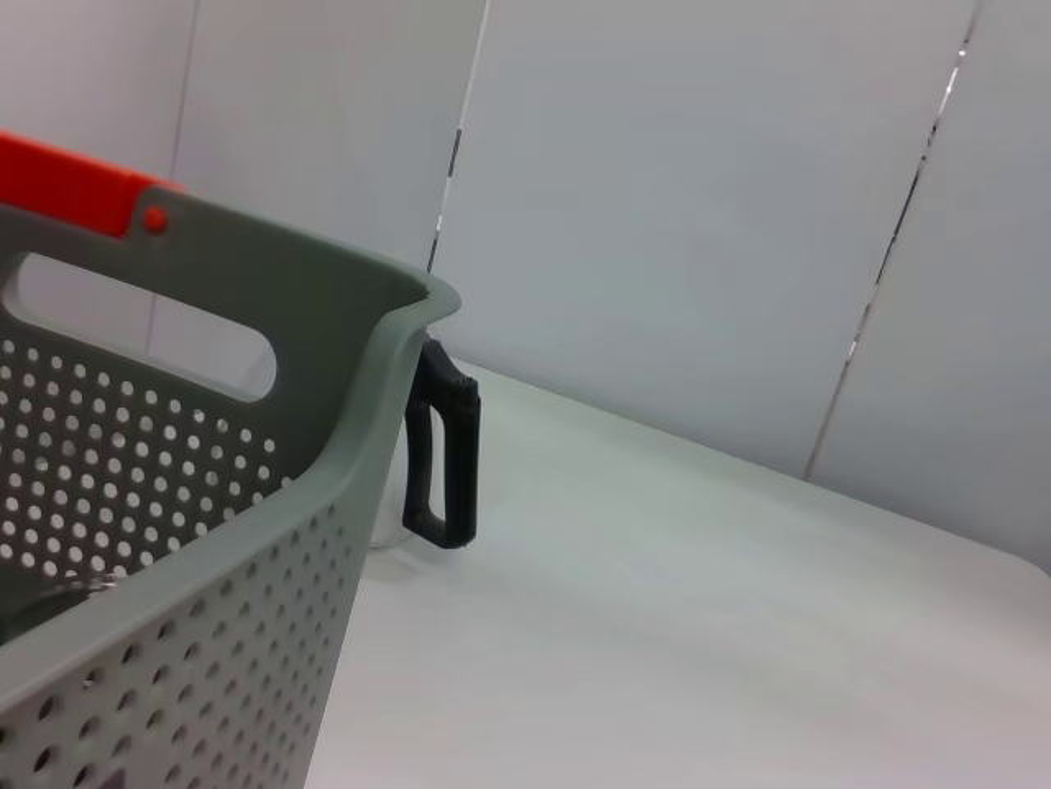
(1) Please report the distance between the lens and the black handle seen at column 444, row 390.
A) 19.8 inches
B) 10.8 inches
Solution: A)
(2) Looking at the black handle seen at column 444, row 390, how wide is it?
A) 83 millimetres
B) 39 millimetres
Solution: B)
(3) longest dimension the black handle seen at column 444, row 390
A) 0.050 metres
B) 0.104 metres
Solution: B)
